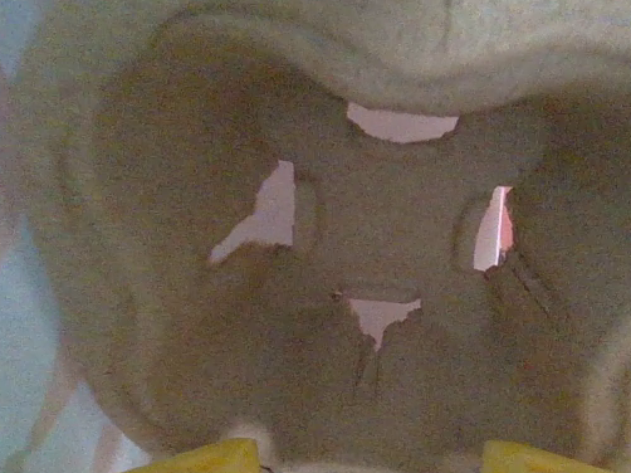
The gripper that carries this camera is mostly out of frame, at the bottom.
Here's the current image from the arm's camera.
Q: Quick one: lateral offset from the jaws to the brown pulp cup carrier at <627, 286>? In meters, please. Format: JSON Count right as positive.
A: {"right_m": 0.041}
